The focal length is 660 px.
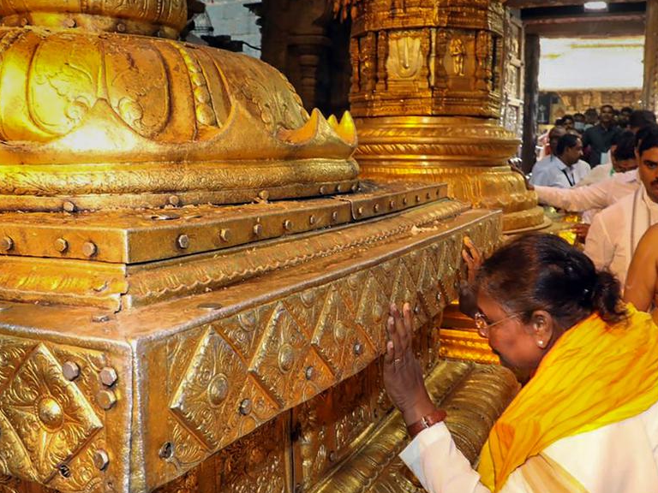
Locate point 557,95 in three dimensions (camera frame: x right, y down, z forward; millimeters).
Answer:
(6232, -4121, 17822)

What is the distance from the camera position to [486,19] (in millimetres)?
3592

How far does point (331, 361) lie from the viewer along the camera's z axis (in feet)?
3.56

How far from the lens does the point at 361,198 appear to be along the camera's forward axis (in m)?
1.53

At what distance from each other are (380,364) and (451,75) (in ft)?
7.51

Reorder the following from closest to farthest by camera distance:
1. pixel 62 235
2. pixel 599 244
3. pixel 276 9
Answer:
pixel 62 235, pixel 599 244, pixel 276 9

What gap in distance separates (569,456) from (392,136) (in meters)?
2.63

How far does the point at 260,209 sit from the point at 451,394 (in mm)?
1189

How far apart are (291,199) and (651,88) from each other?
7.45 m

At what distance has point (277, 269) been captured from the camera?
3.63ft

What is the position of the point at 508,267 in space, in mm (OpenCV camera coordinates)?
(346, 41, 1259)

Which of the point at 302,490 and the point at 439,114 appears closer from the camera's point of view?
the point at 302,490

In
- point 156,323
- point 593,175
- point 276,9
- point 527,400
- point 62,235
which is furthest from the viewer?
point 276,9

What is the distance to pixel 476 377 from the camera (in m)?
2.31

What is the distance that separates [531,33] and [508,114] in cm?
266

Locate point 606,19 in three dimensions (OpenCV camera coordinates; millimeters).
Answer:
(4201, -3444, 9885)

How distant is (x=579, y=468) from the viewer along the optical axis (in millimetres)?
1047

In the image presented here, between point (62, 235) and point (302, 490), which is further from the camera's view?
point (302, 490)

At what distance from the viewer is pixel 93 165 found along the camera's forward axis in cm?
116

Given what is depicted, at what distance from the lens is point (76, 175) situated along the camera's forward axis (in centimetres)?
113

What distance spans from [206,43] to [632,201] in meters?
7.98

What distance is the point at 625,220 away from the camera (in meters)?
3.06
